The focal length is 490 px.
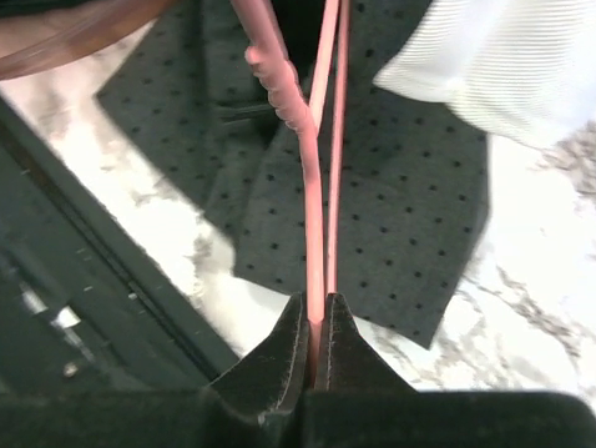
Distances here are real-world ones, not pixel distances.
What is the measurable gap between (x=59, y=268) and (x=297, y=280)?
0.212m

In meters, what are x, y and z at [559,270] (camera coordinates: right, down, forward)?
(0.222, 0.039, 0.395)

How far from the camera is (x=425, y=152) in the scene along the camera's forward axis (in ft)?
1.133

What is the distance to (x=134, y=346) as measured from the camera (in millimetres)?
408

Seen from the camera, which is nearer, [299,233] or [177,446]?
[177,446]

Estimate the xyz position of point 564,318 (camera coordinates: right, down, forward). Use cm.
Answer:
(22.5, 8.0, 39.1)

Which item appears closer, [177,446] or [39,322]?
[177,446]

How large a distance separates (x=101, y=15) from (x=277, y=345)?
30.8 centimetres

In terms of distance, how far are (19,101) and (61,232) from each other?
0.385 feet

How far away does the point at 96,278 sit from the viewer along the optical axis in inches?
16.36

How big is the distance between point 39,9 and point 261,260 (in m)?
0.279

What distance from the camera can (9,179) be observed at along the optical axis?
1.401 ft

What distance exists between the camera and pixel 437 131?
344 mm

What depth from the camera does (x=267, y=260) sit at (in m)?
0.335

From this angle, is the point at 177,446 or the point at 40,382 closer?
the point at 177,446

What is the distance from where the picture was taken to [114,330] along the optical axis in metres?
0.410

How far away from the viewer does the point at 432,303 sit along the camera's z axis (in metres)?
0.338

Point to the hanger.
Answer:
(313,149)
